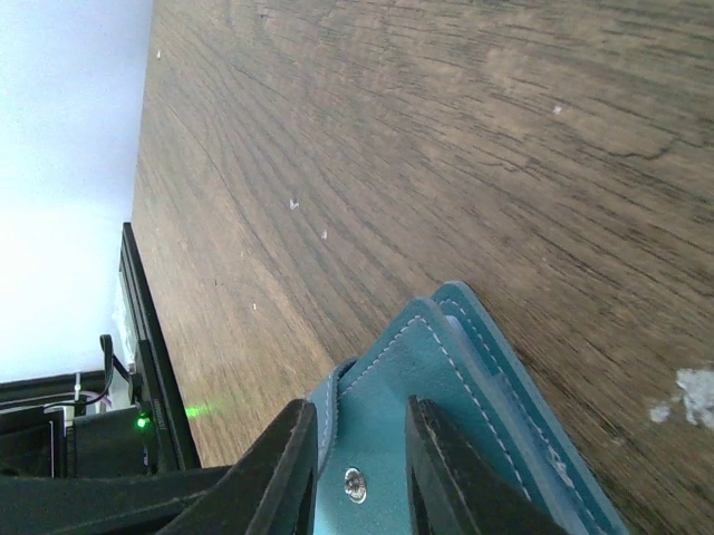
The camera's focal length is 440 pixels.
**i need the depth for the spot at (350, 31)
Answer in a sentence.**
The range from the camera to the spot at (350, 31) is 14.6cm.

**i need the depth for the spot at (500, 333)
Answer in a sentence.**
The range from the camera to the spot at (500, 333) is 9.5cm.

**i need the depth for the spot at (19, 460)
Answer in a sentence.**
The range from the camera to the spot at (19, 460) is 30.6cm.

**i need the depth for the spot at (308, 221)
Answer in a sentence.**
The range from the camera to the spot at (308, 221) is 17.1cm.

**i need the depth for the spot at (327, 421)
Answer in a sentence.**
The range from the camera to the spot at (327, 421) is 11.7cm.

